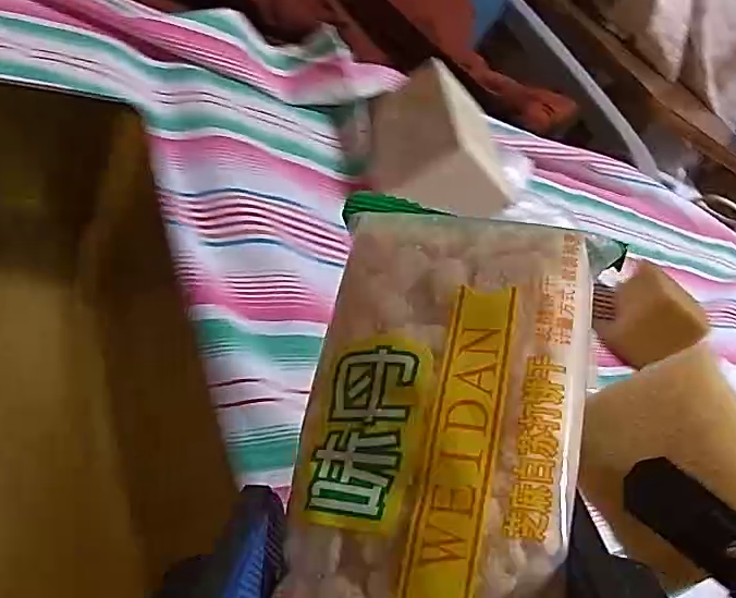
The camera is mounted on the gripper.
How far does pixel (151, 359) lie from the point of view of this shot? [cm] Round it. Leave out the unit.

18

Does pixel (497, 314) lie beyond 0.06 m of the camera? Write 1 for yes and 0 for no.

1

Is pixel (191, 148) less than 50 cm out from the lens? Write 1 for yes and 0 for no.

1

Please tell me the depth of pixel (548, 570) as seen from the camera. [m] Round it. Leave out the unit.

0.09

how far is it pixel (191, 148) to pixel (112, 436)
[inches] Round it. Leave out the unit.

6

